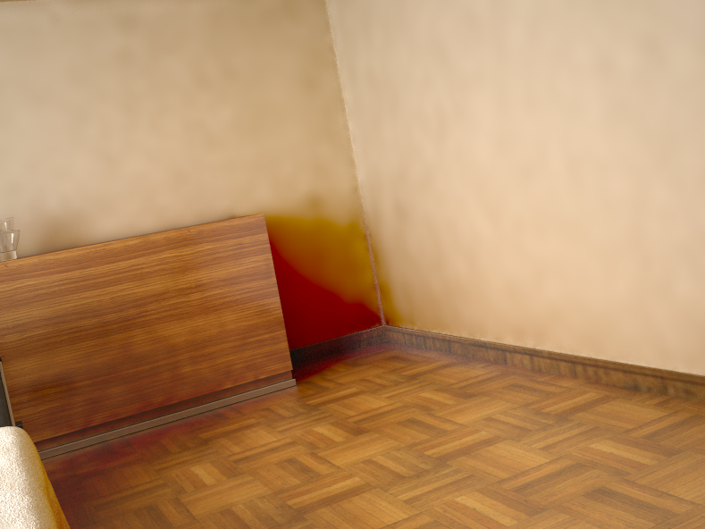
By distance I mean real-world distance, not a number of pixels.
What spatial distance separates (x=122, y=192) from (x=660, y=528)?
3.05 metres

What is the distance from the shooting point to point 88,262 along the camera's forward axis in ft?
11.8

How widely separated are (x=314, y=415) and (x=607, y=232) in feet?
4.75

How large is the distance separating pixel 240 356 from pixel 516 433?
1599 millimetres

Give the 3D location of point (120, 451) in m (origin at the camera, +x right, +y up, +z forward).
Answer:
(-1.01, -0.81, 3.45)

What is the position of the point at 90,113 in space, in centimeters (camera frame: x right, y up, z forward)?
(-136, 78, 402)

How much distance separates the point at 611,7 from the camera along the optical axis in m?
2.76

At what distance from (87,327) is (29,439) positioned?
67.3 inches

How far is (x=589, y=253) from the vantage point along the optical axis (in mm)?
3125

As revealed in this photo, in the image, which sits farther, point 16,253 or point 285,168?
point 285,168

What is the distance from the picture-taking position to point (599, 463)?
2.43m

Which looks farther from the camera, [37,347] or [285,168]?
[285,168]

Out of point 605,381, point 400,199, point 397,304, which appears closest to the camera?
point 605,381

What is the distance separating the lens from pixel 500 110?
3.41 metres

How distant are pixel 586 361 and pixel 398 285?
1470mm

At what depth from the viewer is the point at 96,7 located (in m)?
4.02

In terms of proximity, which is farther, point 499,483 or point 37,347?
point 37,347

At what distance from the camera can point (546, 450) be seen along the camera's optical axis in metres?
2.60

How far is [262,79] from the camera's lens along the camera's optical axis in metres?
4.43

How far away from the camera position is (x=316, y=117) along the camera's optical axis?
15.0ft

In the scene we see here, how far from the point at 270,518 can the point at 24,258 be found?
1.78 metres

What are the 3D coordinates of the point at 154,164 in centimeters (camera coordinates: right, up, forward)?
(-106, 53, 417)

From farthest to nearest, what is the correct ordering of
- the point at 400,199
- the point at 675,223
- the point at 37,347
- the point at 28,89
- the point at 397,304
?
1. the point at 397,304
2. the point at 400,199
3. the point at 28,89
4. the point at 37,347
5. the point at 675,223
